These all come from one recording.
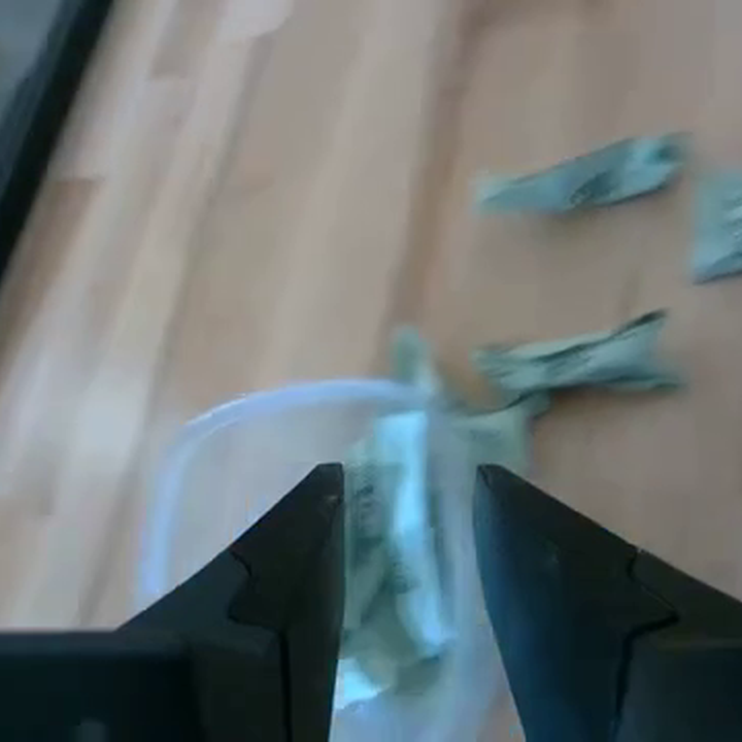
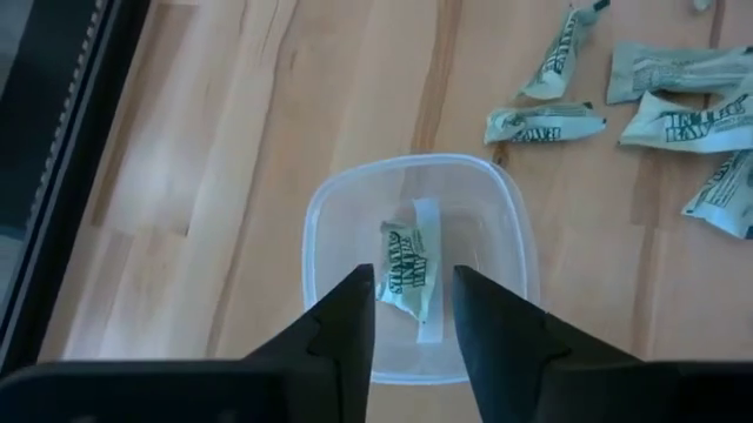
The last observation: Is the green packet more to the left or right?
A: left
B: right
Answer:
B: right
